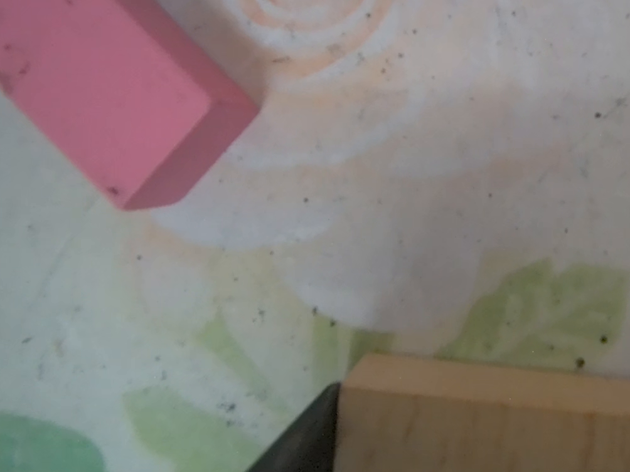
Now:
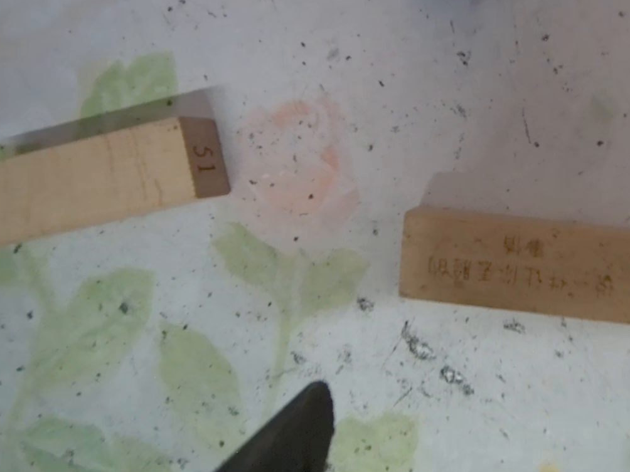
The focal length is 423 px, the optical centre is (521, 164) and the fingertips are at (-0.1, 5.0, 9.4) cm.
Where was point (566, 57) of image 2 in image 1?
out of view
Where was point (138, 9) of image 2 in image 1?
[600, 199]
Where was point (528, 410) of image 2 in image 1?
out of view
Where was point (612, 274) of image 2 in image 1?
out of view
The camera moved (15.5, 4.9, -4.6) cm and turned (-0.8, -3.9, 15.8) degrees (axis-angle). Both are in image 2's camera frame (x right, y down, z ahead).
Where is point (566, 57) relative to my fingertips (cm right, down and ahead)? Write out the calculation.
Same point in image 1: out of view, so can't triangulate
Estimated depth ≈ 13.6 cm
Right of the camera ≈ 1.5 cm
Down from the camera ≈ -3.2 cm
From the fingertips = (right, down, depth) - fingertips = (1.5, -3.2, 13.6) - (-0.1, 5.0, 9.4) = (1.6, -8.2, 4.2) cm
If I closed now, would that point be between the fingertips? no
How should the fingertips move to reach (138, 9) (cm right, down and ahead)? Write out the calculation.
Same point in image 1: (600, 199)
Lens distortion: small
Without the rotation = (600, 199) rotated by (0.8, 3.9, -15.8) degrees = (636, 166)
Shift in x = 636 - 138 = 498 px
Pixels from centre = 636 - 521 = 115 px
Depth = (focal length × move right - pixels from centre × move ahead) / shift = (423 × 15.5 - 115 × (-4.6)) / 498 = (6556.5 - (-529)) / 498 = 7085.5 / 498 = 14.2 cm
Right of the camera ≈ -12.9 cm
Down from the camera ≈ -4.9 cm
From the fingertips = (right, down, depth) - fingertips = (-12.9, -4.9, 14.2) - (-0.1, 5.0, 9.4) = (-12.8, -9.9, 4.8) cm
If I closed now, would that point be between the fingertips? no
